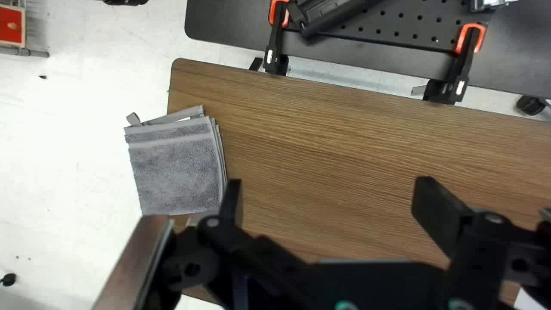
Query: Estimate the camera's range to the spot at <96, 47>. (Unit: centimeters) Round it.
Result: 132 cm.
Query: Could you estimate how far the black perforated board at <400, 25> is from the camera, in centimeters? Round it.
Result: 48 cm.
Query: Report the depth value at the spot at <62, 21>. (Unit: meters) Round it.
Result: 1.32 m.
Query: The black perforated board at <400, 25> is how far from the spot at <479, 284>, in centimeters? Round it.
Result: 48 cm.
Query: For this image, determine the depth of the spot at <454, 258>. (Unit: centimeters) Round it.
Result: 9 cm.
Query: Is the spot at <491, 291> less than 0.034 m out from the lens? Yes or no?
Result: No.
